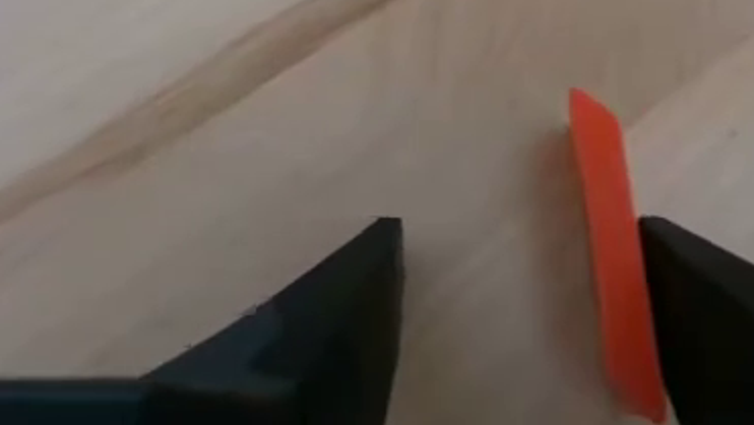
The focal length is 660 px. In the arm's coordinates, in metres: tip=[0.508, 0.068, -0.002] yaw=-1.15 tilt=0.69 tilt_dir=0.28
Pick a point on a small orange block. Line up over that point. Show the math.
Small orange block: at (608, 247)
Spot straight below the gripper: (513, 247)
Offset right in the image ~ 0.013 m
Offset up in the image ~ -0.001 m
Image right, in the arm's axes = (cos(yaw), sin(yaw)) = (cos(-1.15), sin(-1.15)) = (0.408, -0.913)
Image up, in the arm's axes = (-sin(yaw), cos(yaw)) = (0.913, 0.408)
Move = offset right * image right + offset up * image up = 0.013 * (0.408, -0.913) + (-0.001) * (0.913, 0.408) = (0.004, -0.012) m
Goal = tip + move = (0.508, 0.068) + (0.004, -0.012) = (0.512, 0.056) m
Distance to move = sqrt(0.004**2 + (-0.012)**2) = 0.013 m
Already lined up (within 0.02 m)? 0.013 < 0.02, so yes
